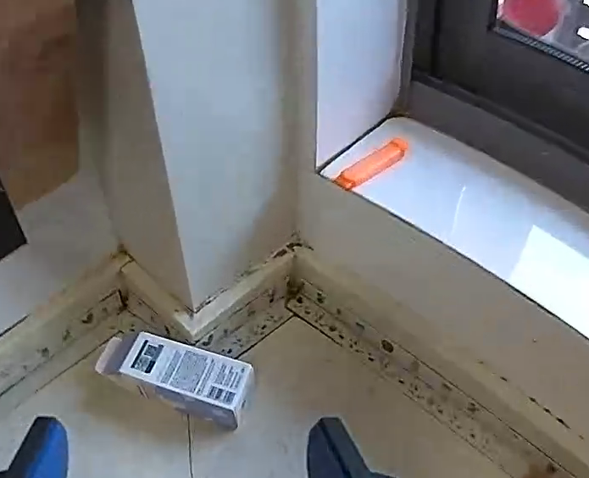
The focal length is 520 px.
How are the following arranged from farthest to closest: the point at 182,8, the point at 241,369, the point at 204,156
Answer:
the point at 241,369, the point at 204,156, the point at 182,8

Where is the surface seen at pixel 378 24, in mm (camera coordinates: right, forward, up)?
(64, 339, 149)

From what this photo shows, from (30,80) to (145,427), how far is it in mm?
243

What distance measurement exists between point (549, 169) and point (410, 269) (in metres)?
0.14

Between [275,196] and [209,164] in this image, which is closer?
[209,164]

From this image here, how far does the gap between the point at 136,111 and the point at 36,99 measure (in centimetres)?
5.3

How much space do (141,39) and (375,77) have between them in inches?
7.82

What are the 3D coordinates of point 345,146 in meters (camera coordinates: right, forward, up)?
(0.039, 0.379, 0.068)

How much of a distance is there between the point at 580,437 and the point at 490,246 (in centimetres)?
14.6

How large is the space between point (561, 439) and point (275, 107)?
287mm

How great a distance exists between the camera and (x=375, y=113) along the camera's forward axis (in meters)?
0.39

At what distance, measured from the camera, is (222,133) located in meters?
0.29

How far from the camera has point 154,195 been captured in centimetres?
29.8

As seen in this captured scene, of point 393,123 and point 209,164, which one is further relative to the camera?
point 393,123

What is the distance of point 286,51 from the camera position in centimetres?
29.7

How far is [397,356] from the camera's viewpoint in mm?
377

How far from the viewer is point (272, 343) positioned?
1.282 ft

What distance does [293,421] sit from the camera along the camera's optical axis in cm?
34.4

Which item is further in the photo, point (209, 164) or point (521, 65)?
point (521, 65)

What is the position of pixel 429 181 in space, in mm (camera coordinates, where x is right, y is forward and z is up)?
(95, 354, 41)

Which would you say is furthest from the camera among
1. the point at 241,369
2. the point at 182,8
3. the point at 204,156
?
the point at 241,369

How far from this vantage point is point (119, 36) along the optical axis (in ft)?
0.74

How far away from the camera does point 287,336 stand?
0.40 meters
